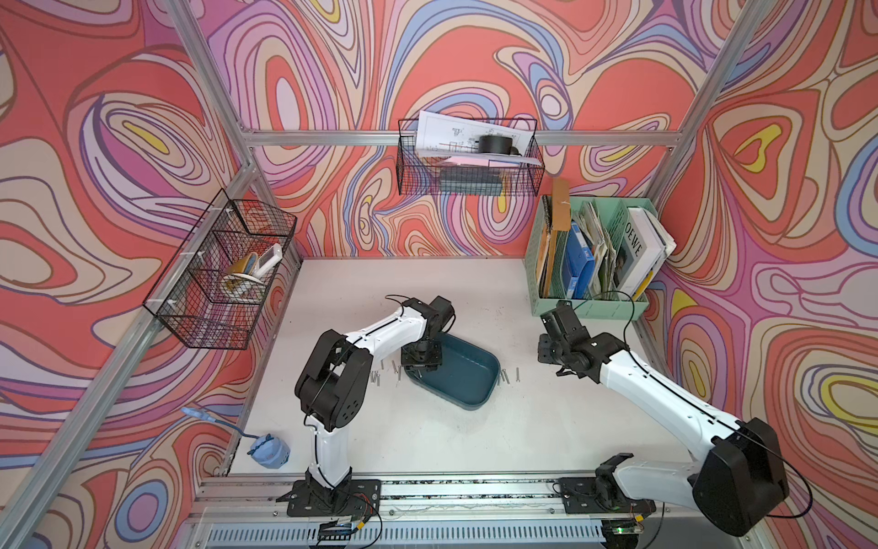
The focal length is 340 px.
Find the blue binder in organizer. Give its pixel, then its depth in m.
(579, 274), 0.955 m
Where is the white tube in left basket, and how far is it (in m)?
(268, 261), 0.755 m
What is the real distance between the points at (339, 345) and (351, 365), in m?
0.057
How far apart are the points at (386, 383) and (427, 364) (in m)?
0.179
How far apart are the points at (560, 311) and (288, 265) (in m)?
0.988
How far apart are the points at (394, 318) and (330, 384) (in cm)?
16.3
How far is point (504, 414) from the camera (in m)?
0.875
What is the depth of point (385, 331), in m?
0.583
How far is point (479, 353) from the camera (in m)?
0.923
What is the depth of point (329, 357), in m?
0.515
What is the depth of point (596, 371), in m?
0.574
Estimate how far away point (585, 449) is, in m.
0.859
